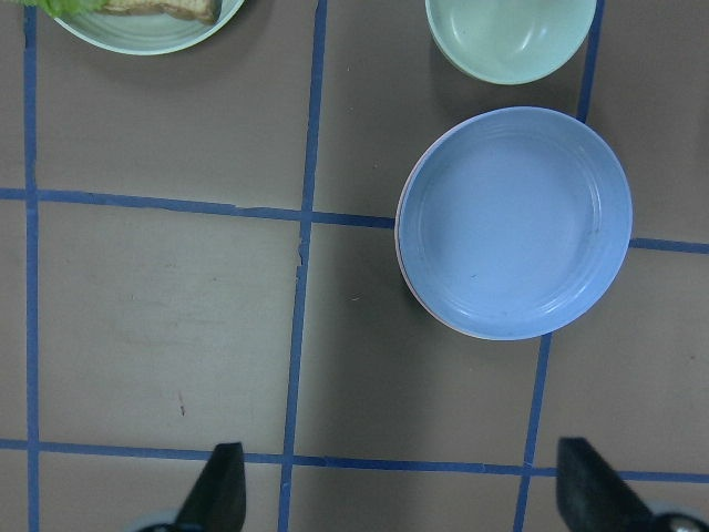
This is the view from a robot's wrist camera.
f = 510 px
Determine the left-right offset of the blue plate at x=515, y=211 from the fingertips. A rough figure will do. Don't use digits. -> right by thirteen centimetres
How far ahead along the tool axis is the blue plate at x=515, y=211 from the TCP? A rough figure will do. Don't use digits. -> thirty-three centimetres
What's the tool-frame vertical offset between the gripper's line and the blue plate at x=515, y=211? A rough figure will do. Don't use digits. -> up by seven centimetres
